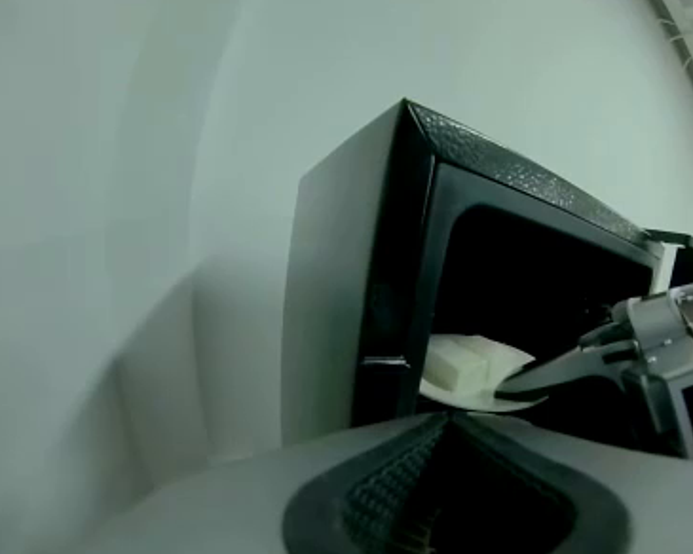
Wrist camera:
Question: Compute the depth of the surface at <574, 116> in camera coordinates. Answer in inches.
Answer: 25.8 inches.

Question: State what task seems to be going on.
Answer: A robot arm seems to be putting a plate with a pale item on it into a microwave, or taking it out.

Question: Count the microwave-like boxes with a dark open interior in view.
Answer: There is one such box in view.

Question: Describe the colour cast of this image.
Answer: The image has a greenish tint over the whole scene.

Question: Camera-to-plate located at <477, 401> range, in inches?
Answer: 7.2 inches.

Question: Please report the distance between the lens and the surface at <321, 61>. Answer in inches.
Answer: 18.8 inches.

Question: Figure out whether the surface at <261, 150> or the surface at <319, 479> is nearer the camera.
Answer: The surface at <319, 479>.

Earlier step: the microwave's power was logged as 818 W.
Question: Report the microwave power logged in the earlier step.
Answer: The microwave's power was logged as 818 W.

